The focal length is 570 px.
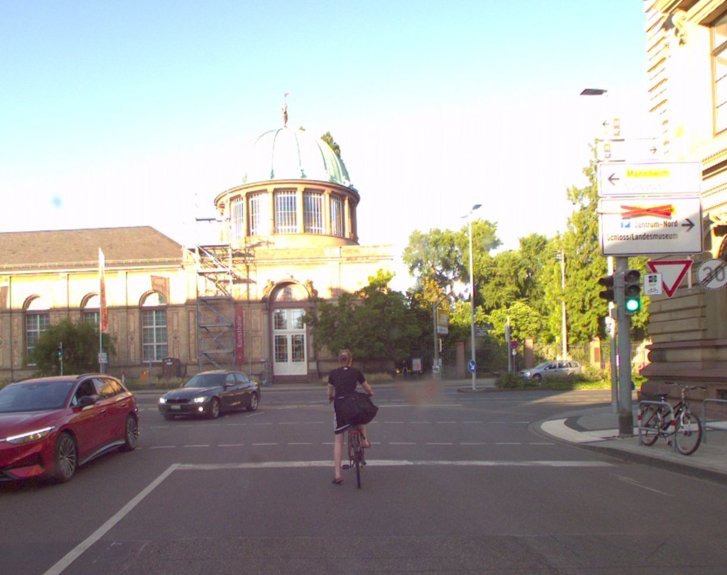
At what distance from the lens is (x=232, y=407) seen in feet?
58.3

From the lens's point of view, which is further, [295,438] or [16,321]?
[16,321]

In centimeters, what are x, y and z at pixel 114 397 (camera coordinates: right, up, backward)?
(-463, -198, -986)

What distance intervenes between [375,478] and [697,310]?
425 inches

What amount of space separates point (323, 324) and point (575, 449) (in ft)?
102

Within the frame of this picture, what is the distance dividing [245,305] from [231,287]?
248 cm

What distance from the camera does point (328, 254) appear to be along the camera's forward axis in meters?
45.5

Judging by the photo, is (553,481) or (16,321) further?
(16,321)

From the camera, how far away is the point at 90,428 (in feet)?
27.2

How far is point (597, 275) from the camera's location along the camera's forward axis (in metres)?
49.1

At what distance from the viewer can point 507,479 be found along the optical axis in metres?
7.64

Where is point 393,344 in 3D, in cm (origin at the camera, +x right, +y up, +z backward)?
(188, -417, -4204)

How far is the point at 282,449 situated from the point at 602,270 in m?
41.8

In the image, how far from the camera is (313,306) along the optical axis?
146 ft

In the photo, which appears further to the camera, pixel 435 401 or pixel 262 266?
pixel 262 266

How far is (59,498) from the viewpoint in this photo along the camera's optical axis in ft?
20.9

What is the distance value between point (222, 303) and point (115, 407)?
115ft

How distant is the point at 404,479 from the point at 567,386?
2294cm

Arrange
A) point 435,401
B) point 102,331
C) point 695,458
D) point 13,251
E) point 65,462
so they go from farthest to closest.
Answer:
1. point 13,251
2. point 102,331
3. point 435,401
4. point 695,458
5. point 65,462

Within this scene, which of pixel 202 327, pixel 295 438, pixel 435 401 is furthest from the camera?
pixel 202 327

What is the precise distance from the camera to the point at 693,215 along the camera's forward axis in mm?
12390

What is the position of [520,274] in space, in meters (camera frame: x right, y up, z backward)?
(18.88, 1.21, -76.06)

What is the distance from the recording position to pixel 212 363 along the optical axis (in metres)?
43.3
